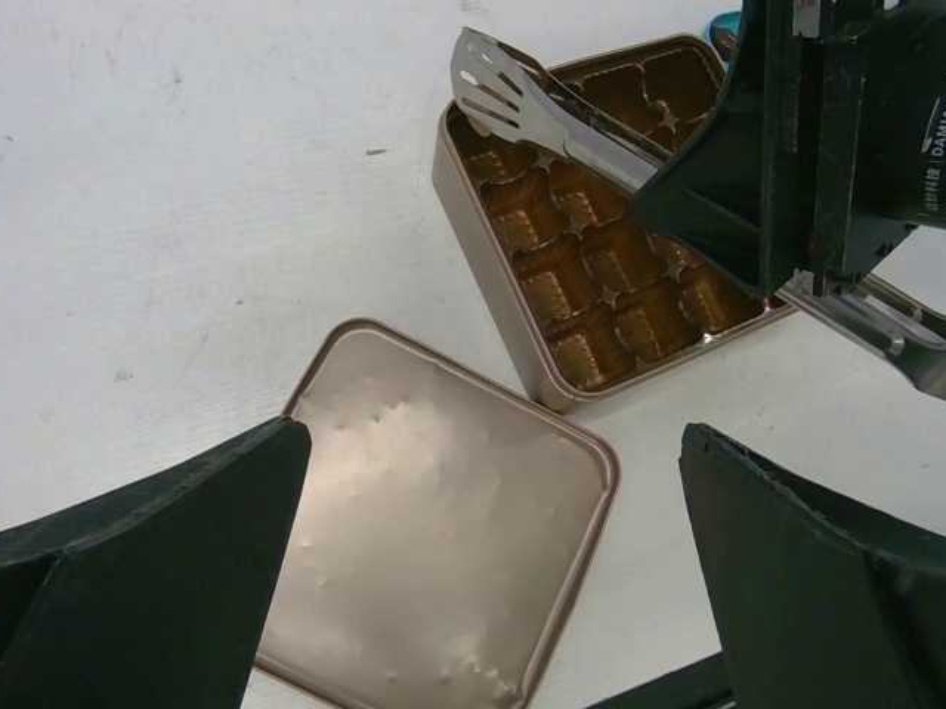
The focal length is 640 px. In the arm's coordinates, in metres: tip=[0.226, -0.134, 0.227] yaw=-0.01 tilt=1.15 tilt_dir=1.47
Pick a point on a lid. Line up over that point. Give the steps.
Lid: at (461, 486)
Where the gripper would land: (427, 488)
Gap right in the picture ≈ 0.019 m
Gap up in the picture ≈ 0.001 m
Picture right, in the arm's axes = (cos(yaw), sin(yaw)) = (cos(-0.01), sin(-0.01)) = (1.000, -0.010)
Picture up, in the arm's axes = (-sin(yaw), cos(yaw)) = (0.010, 1.000)
Move = gap right · picture right + gap up · picture up = 0.019 · (1.000, -0.010) + 0.001 · (0.010, 1.000) = (0.019, 0.001) m
Target = tip + move = (0.226, -0.134) + (0.019, 0.001) = (0.245, -0.133) m
Distance to move = √(0.019² + 0.001²) = 0.019 m
Lined up before moving (within 0.02 m)? 0.019 < 0.02, so yes
